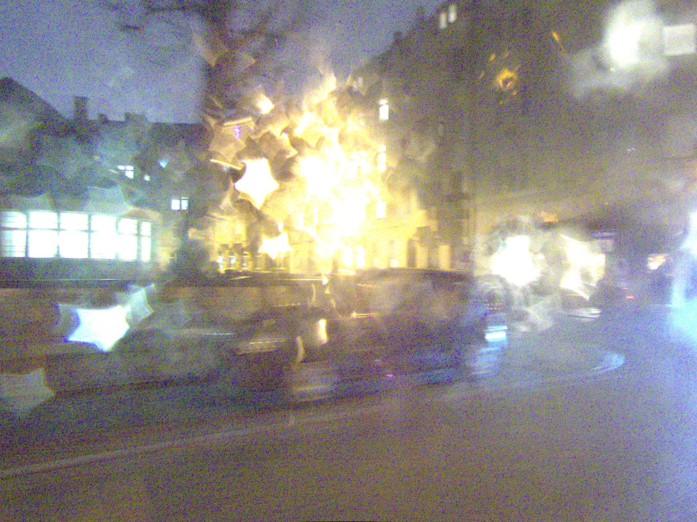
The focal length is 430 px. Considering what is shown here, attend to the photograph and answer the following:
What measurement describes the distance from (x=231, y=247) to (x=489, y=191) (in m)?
37.7

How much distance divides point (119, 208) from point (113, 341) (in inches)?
816

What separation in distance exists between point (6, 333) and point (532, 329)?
35.6 feet

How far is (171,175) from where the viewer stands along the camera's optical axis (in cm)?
5665

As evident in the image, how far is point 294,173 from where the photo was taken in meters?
46.7

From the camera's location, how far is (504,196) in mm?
22622

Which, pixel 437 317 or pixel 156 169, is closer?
pixel 437 317

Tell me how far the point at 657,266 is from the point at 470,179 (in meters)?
10.4

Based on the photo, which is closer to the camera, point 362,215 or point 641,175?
point 641,175

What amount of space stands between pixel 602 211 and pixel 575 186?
397 cm

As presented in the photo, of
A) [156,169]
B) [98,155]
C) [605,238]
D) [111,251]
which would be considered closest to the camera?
[605,238]

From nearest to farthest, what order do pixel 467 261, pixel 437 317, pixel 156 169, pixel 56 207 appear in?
pixel 437 317, pixel 467 261, pixel 56 207, pixel 156 169

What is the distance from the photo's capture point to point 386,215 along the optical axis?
32077mm

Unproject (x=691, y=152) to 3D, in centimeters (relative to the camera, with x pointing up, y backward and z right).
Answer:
(381, -1576, 1260)

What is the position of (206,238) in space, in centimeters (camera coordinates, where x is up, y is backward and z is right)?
(60, -1188, -393)

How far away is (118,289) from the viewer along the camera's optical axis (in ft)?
22.8

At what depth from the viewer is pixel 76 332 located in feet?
22.0

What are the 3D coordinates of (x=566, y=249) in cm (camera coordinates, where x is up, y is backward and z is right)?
(47, -1853, 941)

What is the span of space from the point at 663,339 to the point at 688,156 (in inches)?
393

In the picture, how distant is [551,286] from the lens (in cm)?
2003

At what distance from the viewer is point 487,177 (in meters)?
23.7

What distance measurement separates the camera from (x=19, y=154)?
27873 mm

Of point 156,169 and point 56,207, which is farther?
point 156,169
